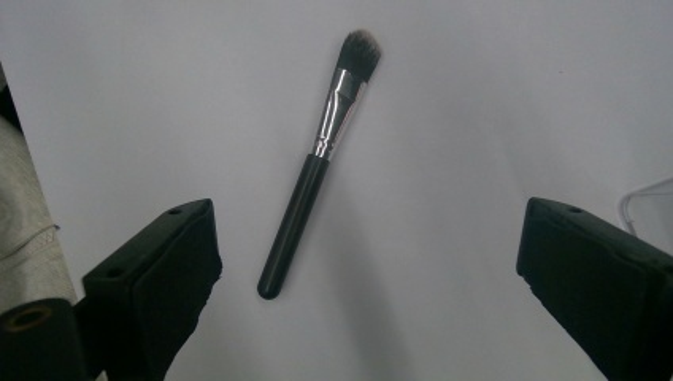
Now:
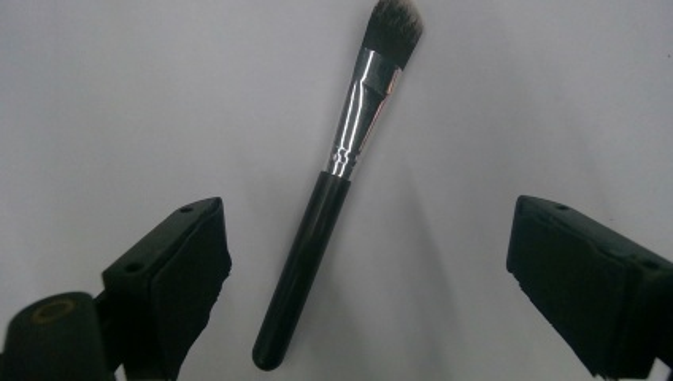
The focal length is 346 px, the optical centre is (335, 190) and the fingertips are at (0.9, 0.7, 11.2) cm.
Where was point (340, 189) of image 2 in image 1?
[320, 167]
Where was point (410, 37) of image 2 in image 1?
[371, 59]
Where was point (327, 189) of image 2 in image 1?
[311, 166]
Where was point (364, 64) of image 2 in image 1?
[338, 79]
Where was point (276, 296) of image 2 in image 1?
[277, 239]
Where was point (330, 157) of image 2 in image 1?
[314, 144]
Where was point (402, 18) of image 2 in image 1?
[364, 47]
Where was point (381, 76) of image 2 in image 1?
[351, 88]
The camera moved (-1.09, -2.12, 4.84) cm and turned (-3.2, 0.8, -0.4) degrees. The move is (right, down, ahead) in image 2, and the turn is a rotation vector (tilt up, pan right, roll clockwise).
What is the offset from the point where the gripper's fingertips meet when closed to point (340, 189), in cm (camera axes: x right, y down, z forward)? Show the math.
Match in image 1: (320, 167)
Lens distortion: small
Without the rotation = (320, 167) rotated by (3.2, -0.8, 0.4) degrees = (315, 147)
Shift in y = 147 − 189 = -42 px
Pixels from centre = 147 − 190 = -43 px
Depth = (focal length × move down − pixels from centre × move ahead) / shift = (346 × (-2.12) − (-43) × 4.84) / (-42) = (-733.52 − (-208.12)) / (-42) = -525.4 / (-42) = 12.5 cm
Right of the camera = (x − centre x) × depth / focal length = (340 − 335) × 12.5 / 346 = 0.2 cm
Down from the camera = (y − centre y) × depth / focal length = (189 − 190) × 12.5 / 346 = 0.0 cm
Offset = (right, down, depth) − fingertips = (0.2, 0.0, 12.5) − (0.9, 0.7, 11.2) = (-0.7, -0.7, 1.3) cm
Between the fingers? maybe
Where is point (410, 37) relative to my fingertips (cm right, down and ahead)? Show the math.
Match in image 1: (371, 59)
Lens distortion: small
Without the rotation = (371, 59) rotated by (3.2, -0.8, 0.4) degrees = (368, 37)
Shift in x = 368 − 410 = -42 px
Pixels from centre = 368 − 335 = 33 px
Depth = (focal length × move right − pixels from centre × move ahead) / shift = (346 × (-1.09) − 33 × 4.84) / (-42) = (-377.14 − 159.72) / (-42) = -536.86 / (-42) = 12.8 cm
Right of the camera = (x − centre x) × depth / focal length = (410 − 335) × 12.8 / 346 = 2.8 cm
Down from the camera = (y − centre y) × depth / focal length = (37 − 190) × 12.8 / 346 = -5.7 cm
Offset = (right, down, depth) − fingertips = (2.8, -5.7, 12.8) − (0.9, 0.7, 11.2) = (1.9, -6.4, 1.6) cm
Between the fingers? no
